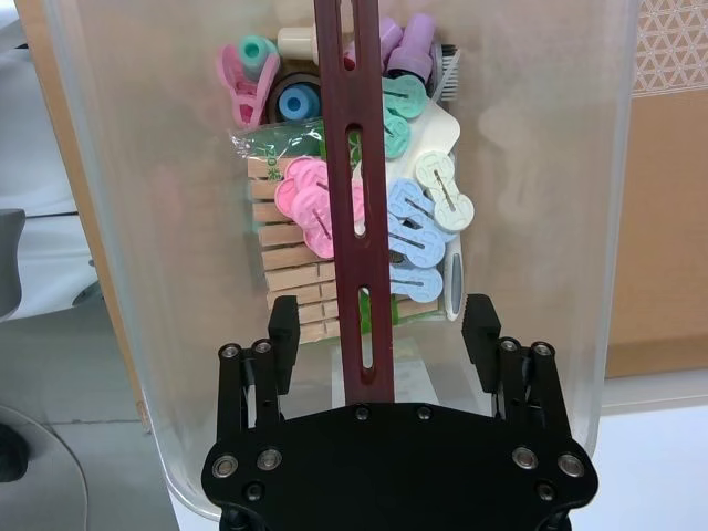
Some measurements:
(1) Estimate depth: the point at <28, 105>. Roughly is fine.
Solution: That's 42 cm.
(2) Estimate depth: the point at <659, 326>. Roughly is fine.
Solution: That's 35 cm.
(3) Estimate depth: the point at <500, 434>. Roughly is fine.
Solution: That's 12 cm.
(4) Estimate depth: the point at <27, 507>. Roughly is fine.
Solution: That's 104 cm.
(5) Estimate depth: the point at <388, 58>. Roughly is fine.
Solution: That's 27 cm.
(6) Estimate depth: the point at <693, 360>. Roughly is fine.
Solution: That's 36 cm.
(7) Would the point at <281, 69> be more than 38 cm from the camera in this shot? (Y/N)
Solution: N.
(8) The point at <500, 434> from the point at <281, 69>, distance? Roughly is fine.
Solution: Somewhere around 24 cm.
